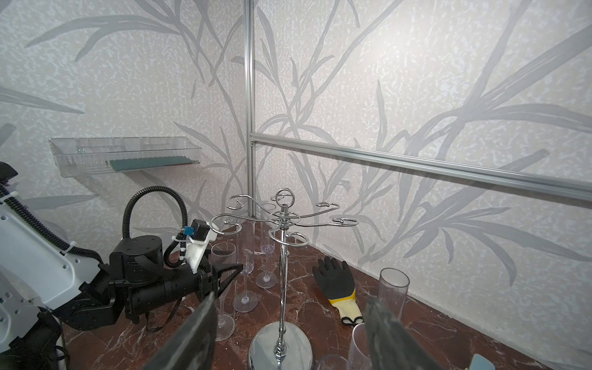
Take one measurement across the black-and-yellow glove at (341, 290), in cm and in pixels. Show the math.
Real size ≈ 9.6 cm
Opposite edges: (326, 297), (354, 284)
Size in the image = √((354 - 326)² + (297 - 284)²) = 31 px
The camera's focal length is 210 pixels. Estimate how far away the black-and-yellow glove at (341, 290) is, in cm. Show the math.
Depth = focal length · real size / size in the image = 210 · 9.6 / 31 = 65.0 cm
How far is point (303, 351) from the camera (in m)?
0.465
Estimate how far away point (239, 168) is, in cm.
102.7
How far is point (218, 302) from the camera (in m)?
0.596
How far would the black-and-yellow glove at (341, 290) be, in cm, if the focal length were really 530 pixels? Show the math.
Depth = focal length · real size / size in the image = 530 · 9.6 / 31 = 164.1 cm
